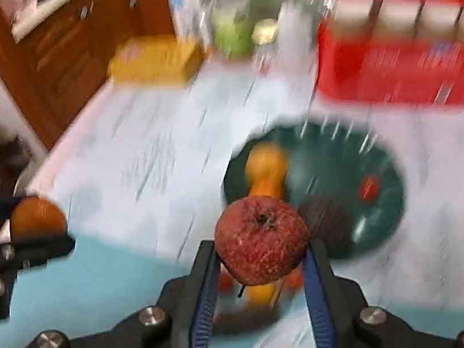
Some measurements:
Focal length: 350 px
[request] To hold on to the part of the plate at column 384, row 179 with a single half-width crop, which side should I cut away, right or left? Format: JSON
[reply] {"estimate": "left"}
[request] Would shoving the plate at column 384, row 179 leftward bring it closer to the middle of the picture? Format: JSON
[reply] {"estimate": "yes"}
